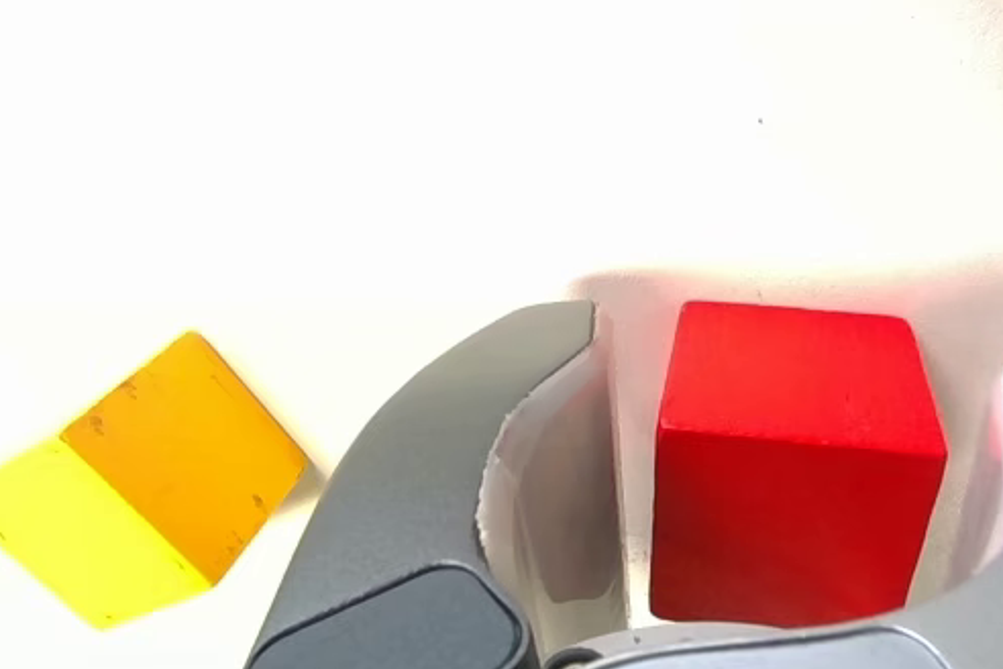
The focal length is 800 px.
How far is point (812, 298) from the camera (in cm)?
14.2
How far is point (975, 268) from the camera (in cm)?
13.4
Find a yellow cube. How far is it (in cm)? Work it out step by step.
Position in the image: (131, 510)
Edge pixels: (84, 414), (204, 589)
Apparent size = √((204 - 84)² + (589 - 414)²) = 212 px
Real size ≈ 3.9 cm
Depth = focal length × real size / apparent size = 800 × 3.9 / 212 = 14.7 cm
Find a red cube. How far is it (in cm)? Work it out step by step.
Position in the image: (798, 443)
Edge pixels: (657, 458), (940, 476)
Apparent size = √((940 - 657)² + (476 - 458)²) = 284 px
Real size ≈ 3.9 cm
Depth = focal length × real size / apparent size = 800 × 3.9 / 284 = 11.0 cm
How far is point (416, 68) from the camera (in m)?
0.13
